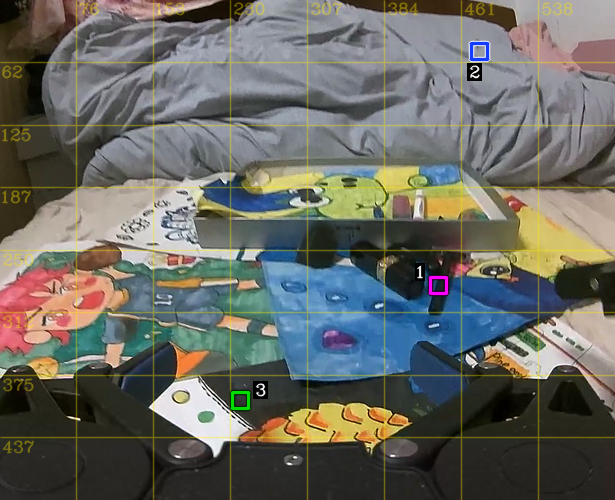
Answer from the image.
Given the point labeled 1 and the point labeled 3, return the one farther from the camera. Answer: the point labeled 1
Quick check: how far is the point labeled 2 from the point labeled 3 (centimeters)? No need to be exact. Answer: approx. 82cm
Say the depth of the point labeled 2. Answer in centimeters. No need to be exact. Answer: approx. 65cm
